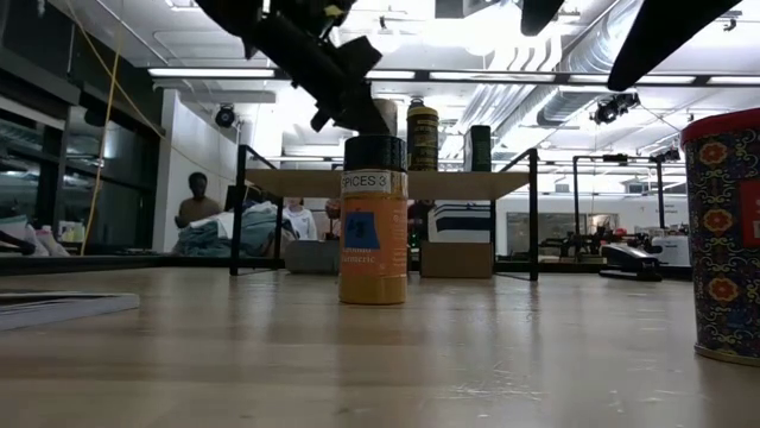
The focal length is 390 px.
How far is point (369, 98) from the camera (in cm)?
52.3
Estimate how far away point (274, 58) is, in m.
0.50
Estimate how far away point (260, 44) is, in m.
0.49
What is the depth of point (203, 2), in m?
0.48
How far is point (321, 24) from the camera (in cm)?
51.1
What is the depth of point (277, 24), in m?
0.48
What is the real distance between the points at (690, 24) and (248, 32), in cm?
44.7
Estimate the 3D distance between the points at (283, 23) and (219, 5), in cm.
7.7
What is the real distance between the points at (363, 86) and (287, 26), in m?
0.12
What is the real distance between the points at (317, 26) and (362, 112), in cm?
12.9
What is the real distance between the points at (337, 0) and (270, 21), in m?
0.10
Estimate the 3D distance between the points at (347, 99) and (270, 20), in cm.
13.1
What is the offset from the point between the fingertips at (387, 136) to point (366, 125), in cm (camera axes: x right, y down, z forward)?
-2.9, -0.9, -2.6
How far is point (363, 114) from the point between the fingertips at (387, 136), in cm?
4.8
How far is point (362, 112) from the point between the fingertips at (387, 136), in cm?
5.1
